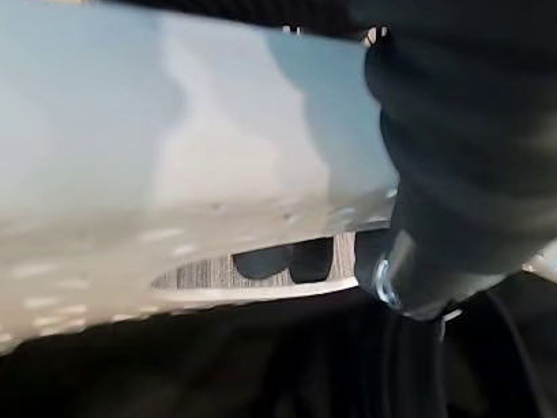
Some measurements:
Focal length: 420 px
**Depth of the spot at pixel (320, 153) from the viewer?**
6.8 centimetres.

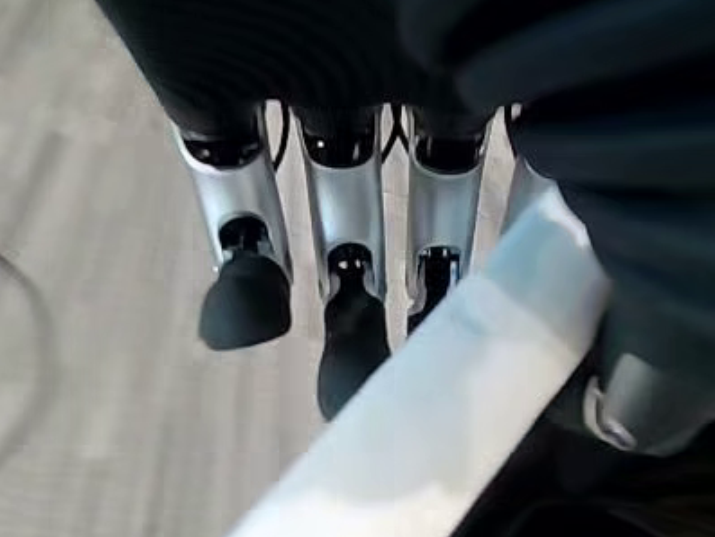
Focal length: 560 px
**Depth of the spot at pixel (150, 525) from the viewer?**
64.6 centimetres.

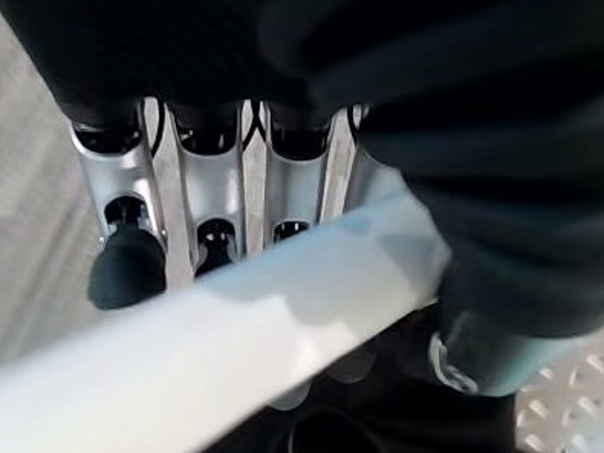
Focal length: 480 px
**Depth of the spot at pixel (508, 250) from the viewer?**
6.9 centimetres.

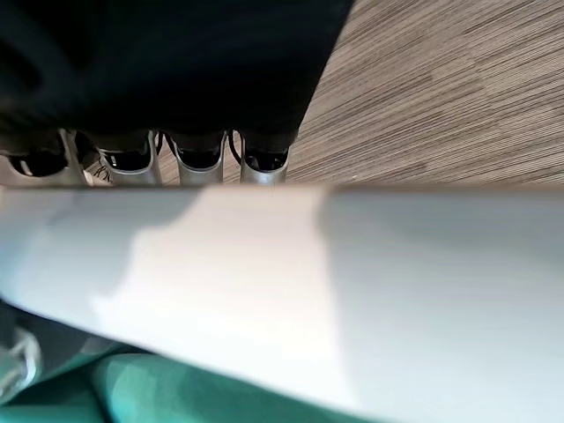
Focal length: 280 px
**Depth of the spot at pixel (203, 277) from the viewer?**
6.0 centimetres.

